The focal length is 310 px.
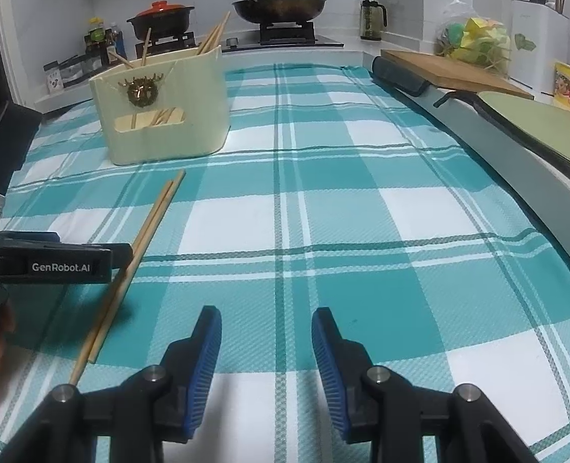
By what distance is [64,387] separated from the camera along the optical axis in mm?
62

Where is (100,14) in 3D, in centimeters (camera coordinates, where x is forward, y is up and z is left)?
(97.0, 99.7, 82.0)

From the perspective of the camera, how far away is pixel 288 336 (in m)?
0.17

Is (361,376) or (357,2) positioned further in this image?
(357,2)

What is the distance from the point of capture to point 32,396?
12.6cm

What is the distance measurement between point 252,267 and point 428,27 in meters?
0.95

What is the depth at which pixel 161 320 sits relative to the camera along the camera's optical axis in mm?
183

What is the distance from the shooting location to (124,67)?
371mm

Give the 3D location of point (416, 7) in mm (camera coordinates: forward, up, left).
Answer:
(734, 706, -432)

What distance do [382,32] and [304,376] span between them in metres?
1.30

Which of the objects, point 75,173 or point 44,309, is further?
point 75,173

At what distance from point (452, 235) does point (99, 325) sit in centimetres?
27.6

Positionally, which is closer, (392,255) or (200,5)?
(392,255)

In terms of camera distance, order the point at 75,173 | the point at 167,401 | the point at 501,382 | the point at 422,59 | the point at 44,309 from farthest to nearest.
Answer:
the point at 422,59 > the point at 75,173 > the point at 44,309 > the point at 501,382 > the point at 167,401

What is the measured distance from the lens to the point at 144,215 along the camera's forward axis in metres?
0.27

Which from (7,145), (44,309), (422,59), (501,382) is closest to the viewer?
(7,145)

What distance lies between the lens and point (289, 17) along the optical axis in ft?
2.71

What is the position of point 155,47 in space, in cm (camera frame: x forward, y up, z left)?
(87.7, 64.6, 44.0)

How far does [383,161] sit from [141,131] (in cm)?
28.8

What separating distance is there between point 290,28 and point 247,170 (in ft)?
2.70

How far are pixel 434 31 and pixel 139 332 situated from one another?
1.04 meters

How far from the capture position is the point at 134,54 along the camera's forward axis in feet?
3.70

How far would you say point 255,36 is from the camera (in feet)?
3.70
